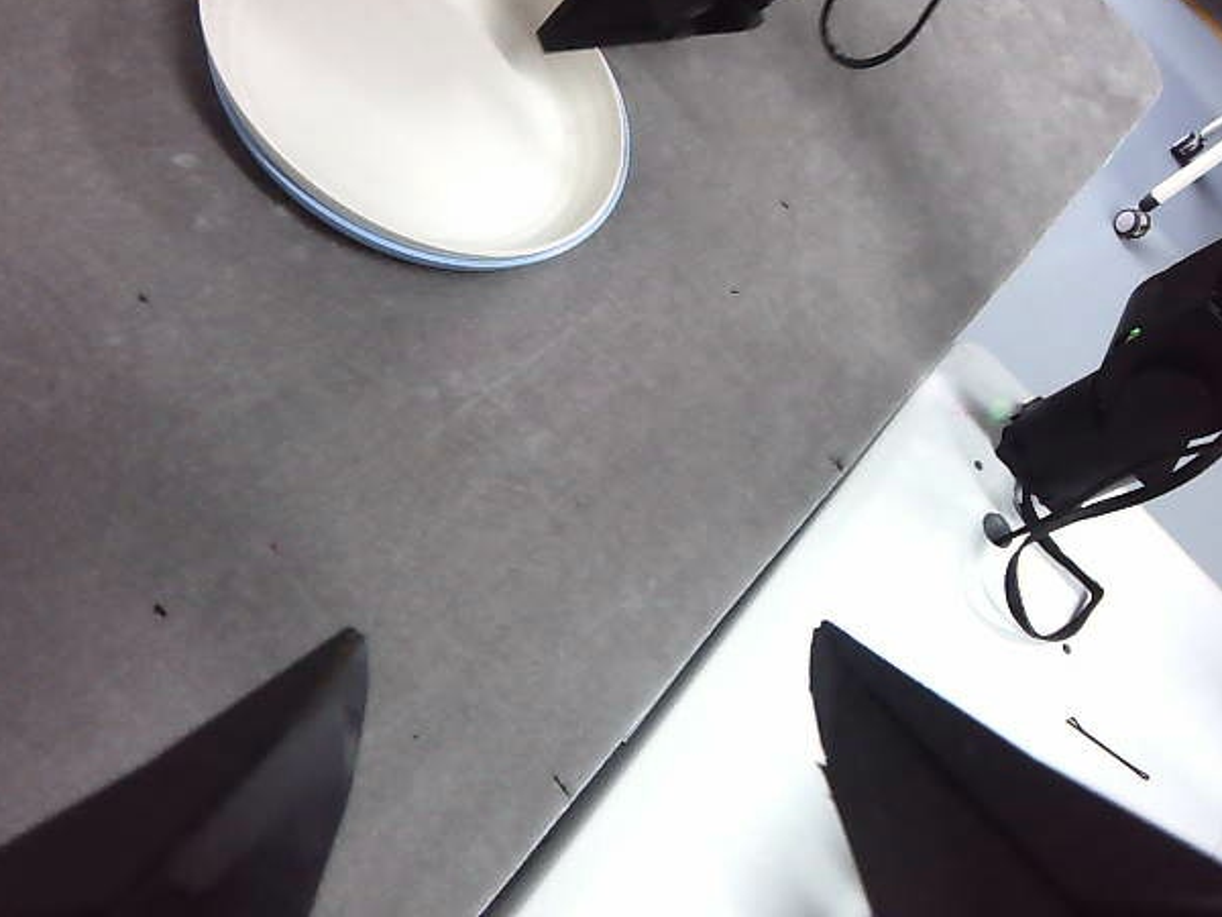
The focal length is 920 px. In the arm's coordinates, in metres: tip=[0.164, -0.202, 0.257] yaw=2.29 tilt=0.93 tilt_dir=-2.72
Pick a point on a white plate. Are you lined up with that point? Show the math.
White plate: pixel (387, 82)
Going straight down, the gripper lands at: (340, 836)
Error right in the image ≈ -0.023 m (as if seen from straight overhead; perspective puts the point's pixel right of the landing spot)
Error up in the image ≈ 0.329 m
Image right, in the arm's axes = (cos(yaw), sin(yaw)) = (cos(2.29), sin(2.29)) = (-0.659, 0.752)
Image up, in the arm's axes = (-sin(yaw), cos(yaw)) = (-0.752, -0.659)
Move = error right × image right + error up × image up = -0.023 × (-0.659, 0.752) + 0.329 × (-0.752, -0.659) = (-0.232, -0.234) m
Goal = tip + move = (0.164, -0.202) + (-0.232, -0.234) = (-0.068, -0.436) m
Length of the move = √((-0.232)² + (-0.234)²) = 0.330 m
Lined up (within 0.02 m)? 0.330 ≥ 0.02, so no
